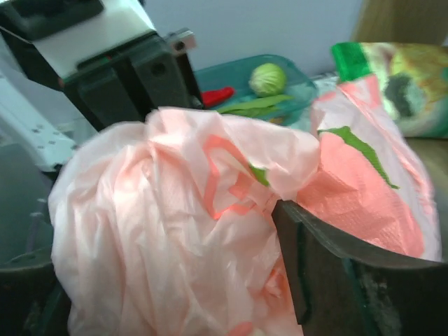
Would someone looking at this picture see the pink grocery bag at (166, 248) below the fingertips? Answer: Yes
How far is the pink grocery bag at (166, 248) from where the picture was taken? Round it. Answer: 9 centimeters
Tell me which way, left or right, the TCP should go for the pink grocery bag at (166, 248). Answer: Left
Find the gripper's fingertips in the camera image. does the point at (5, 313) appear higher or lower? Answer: Lower
